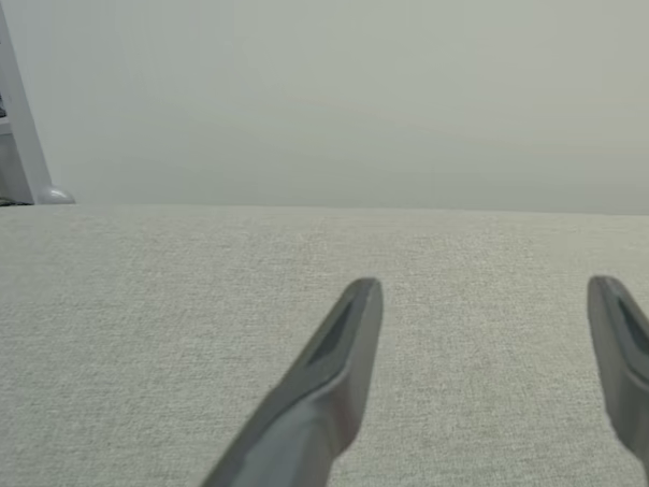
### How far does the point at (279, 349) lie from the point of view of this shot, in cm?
30.0 centimeters

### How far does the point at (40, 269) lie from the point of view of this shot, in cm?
39.1 centimeters

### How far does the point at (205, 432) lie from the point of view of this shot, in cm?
25.8 centimeters

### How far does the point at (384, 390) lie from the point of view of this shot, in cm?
26.7 centimeters

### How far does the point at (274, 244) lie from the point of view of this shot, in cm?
40.5 centimeters

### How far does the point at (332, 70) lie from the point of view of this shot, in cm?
64.3 centimeters

